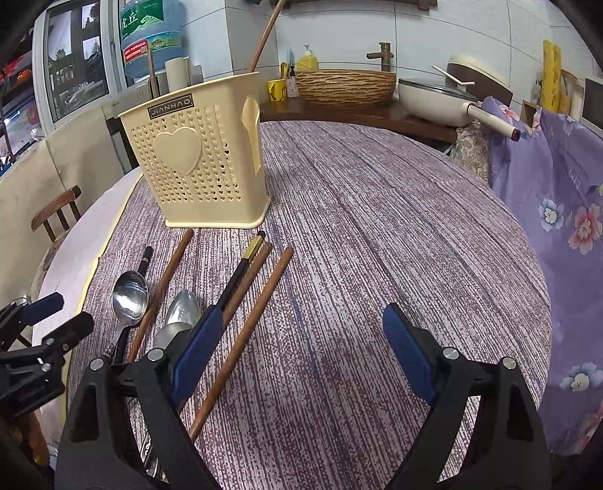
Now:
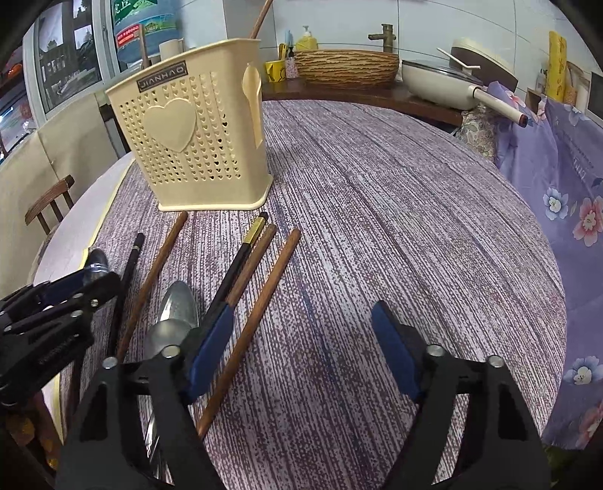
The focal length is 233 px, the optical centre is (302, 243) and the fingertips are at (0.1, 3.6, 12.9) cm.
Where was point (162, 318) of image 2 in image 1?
[169, 322]
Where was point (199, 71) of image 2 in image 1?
[204, 103]
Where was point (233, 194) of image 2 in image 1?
[234, 214]
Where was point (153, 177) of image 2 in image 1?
[162, 196]
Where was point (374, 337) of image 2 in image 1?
[356, 342]
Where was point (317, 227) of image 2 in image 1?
[308, 245]
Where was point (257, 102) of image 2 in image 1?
[256, 131]
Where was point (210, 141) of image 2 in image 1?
[214, 167]
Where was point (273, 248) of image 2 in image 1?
[268, 263]
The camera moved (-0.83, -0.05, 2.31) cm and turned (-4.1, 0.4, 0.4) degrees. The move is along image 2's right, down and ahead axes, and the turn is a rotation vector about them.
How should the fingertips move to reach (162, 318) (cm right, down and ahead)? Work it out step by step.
Same point in image 1: (169, 322)
Lens distortion: too large to triangulate
Depth ≈ 12.8 cm
Right of the camera ≈ -9.3 cm
Down from the camera ≈ 5.0 cm
From the fingertips = (right, down, depth) - fingertips = (-9.3, 5.0, 12.8) - (0.1, 3.6, 12.9) = (-9.4, 1.4, -0.1) cm
Between the fingers? no
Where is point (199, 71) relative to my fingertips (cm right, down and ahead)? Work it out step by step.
Same point in image 1: (204, 103)
Lens distortion: too large to triangulate
Depth ≈ 11.8 cm
Right of the camera ≈ -7.3 cm
Down from the camera ≈ -12.2 cm
From the fingertips = (right, down, depth) - fingertips = (-7.3, -12.2, 11.8) - (0.1, 3.6, 12.9) = (-7.4, -15.8, -1.1) cm
Between the fingers? no
